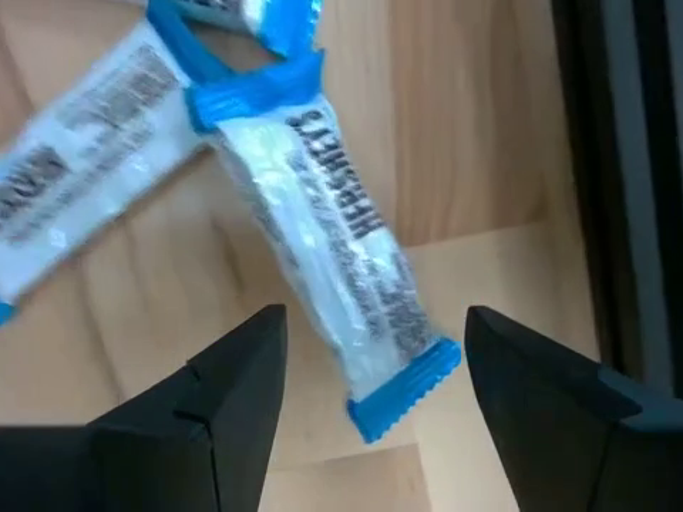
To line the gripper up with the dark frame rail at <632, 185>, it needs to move 58 mm to the right.
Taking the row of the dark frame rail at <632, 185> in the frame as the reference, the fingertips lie below it.
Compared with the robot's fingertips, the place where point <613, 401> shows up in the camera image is lower.
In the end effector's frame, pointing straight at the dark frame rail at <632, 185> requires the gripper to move up.
